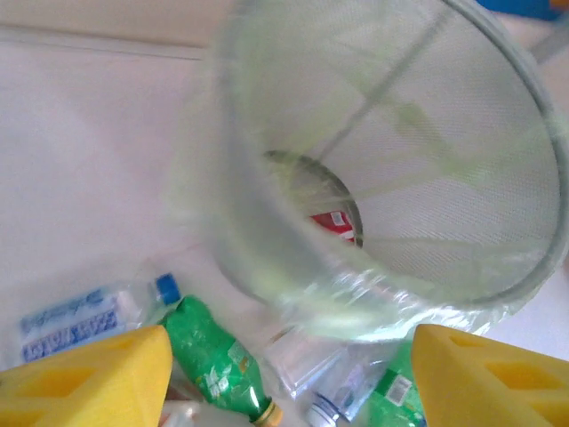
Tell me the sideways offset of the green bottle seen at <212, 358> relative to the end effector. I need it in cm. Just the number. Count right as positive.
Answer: -7.5
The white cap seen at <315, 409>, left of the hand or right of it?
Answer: right
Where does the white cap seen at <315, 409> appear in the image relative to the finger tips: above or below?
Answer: below
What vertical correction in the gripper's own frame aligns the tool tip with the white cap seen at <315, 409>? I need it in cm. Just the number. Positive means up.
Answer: -28.8
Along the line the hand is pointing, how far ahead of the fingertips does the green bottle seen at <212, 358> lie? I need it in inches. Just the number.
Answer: 7.0
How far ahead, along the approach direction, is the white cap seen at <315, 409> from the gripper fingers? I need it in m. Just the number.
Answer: 0.181
